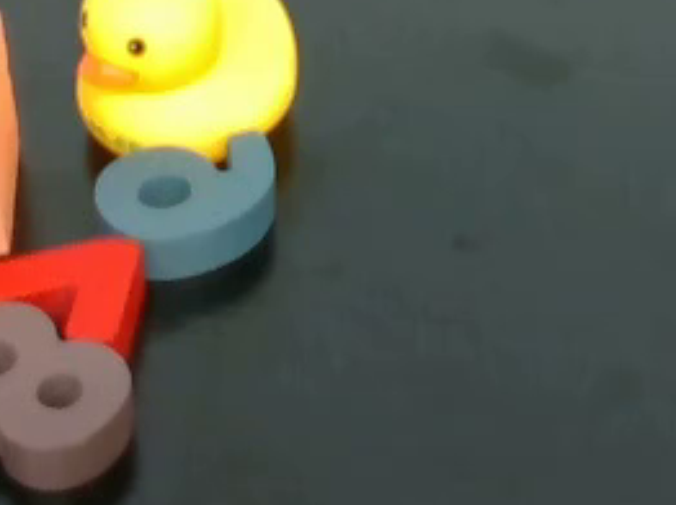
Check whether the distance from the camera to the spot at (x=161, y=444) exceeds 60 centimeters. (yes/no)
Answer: No.
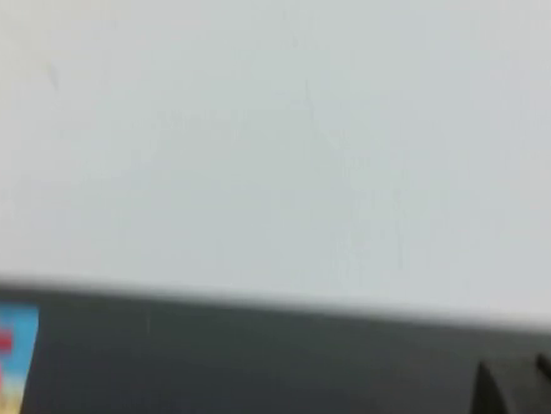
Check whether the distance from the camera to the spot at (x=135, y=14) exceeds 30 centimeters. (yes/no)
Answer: Yes.
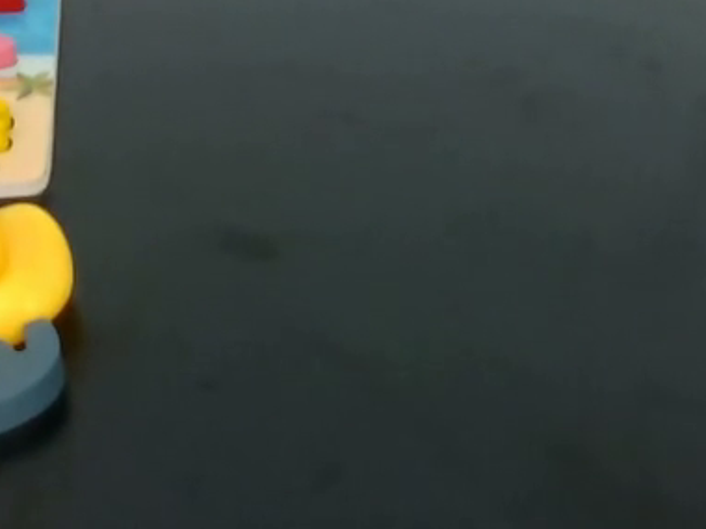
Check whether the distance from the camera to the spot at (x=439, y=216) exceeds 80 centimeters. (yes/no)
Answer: No.
